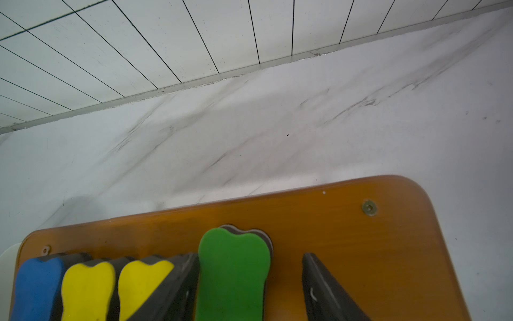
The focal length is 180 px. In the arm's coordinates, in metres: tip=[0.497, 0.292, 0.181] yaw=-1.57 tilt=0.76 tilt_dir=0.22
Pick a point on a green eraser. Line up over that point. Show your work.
Green eraser: pixel (234, 256)
Spot straight below the gripper: (250, 263)
Error right in the picture ≈ -0.007 m
Error up in the picture ≈ 0.004 m
Picture right, in the arm's axes = (cos(yaw), sin(yaw)) = (cos(-1.57), sin(-1.57)) = (0.001, -1.000)
Picture up, in the arm's axes = (-sin(yaw), cos(yaw)) = (1.000, 0.001)
Move = error right × picture right + error up × picture up = -0.007 × (0.001, -1.000) + 0.004 × (1.000, 0.001) = (0.004, 0.007) m
Goal = tip + move = (0.497, 0.292) + (0.004, 0.007) = (0.501, 0.299) m
Distance to move = √(0.004² + 0.007²) = 0.008 m
Lined up before the move (within 0.02 m)? 0.008 < 0.02, so yes
